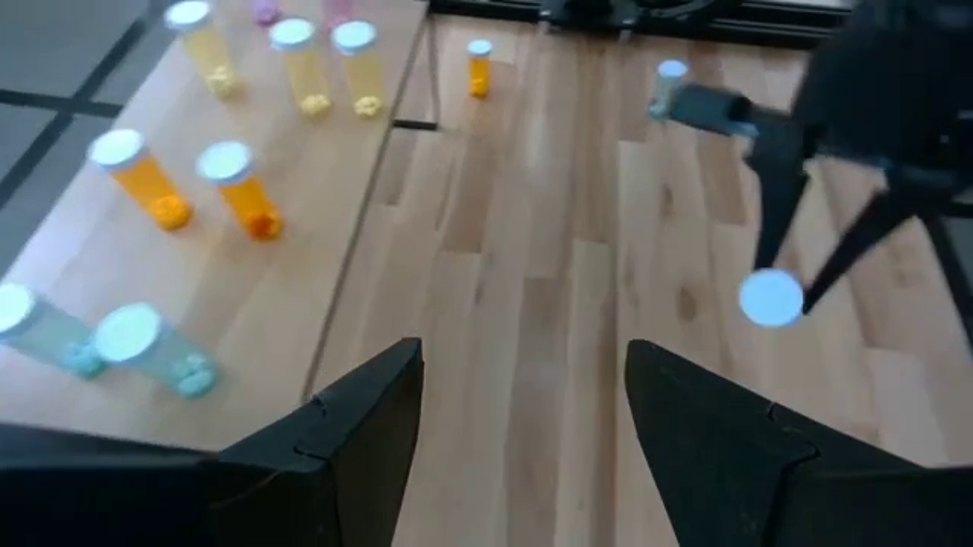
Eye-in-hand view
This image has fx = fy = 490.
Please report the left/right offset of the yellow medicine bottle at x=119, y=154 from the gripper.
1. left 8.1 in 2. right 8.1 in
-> 1. left 8.1 in
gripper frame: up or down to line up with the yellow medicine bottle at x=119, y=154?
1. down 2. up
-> 2. up
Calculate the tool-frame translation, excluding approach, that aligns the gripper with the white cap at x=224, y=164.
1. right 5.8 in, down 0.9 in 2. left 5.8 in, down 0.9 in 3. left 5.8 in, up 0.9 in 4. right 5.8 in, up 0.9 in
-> 3. left 5.8 in, up 0.9 in
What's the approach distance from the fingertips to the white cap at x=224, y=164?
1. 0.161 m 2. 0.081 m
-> 1. 0.161 m
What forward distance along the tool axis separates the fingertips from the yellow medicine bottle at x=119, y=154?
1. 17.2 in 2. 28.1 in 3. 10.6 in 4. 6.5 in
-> 4. 6.5 in
